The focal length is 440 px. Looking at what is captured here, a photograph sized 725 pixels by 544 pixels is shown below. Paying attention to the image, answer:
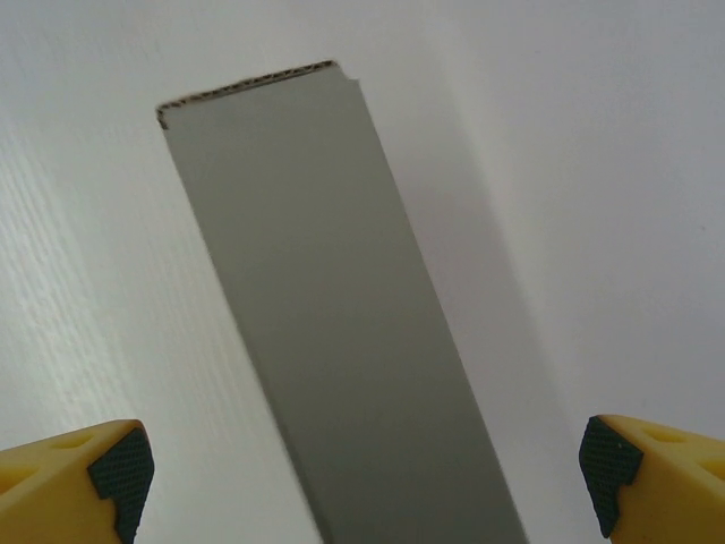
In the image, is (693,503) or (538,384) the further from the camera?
(538,384)

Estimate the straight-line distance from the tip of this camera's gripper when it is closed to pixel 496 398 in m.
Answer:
0.131

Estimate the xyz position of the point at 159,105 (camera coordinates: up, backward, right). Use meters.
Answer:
(0.069, -0.184, -0.086)

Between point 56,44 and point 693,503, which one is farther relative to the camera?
point 56,44

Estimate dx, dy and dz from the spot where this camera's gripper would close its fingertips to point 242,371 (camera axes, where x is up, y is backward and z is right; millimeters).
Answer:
(-7, -94, -53)

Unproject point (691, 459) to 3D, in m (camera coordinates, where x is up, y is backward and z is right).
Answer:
(-0.030, -0.070, 0.052)

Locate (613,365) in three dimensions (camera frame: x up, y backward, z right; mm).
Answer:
(-47, -217, 123)

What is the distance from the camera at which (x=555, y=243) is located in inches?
8.40

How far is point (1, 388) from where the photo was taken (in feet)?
0.560

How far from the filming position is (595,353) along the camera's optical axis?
0.708 ft

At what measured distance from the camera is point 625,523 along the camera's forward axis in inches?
3.18

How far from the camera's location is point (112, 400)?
0.178 m

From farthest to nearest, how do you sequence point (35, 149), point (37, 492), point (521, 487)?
point (521, 487), point (35, 149), point (37, 492)

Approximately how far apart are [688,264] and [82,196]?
0.286 meters

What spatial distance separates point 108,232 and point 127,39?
0.267ft

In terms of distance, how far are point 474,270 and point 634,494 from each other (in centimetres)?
13.4

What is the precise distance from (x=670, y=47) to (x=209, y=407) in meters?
0.285

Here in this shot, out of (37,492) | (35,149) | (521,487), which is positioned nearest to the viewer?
(37,492)

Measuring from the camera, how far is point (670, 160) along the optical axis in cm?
22.5

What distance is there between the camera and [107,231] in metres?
0.179

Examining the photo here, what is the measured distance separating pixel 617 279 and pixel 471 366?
3.43 inches

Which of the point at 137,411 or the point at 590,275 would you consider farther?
the point at 590,275

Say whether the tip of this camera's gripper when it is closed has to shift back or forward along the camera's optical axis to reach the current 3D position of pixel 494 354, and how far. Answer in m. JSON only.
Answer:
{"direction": "forward", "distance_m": 0.113}

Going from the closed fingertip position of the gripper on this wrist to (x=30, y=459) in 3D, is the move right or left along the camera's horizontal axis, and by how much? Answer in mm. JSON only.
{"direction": "left", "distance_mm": 57}

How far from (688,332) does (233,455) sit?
0.752 ft

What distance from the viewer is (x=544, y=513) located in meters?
0.209

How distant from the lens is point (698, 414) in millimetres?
225
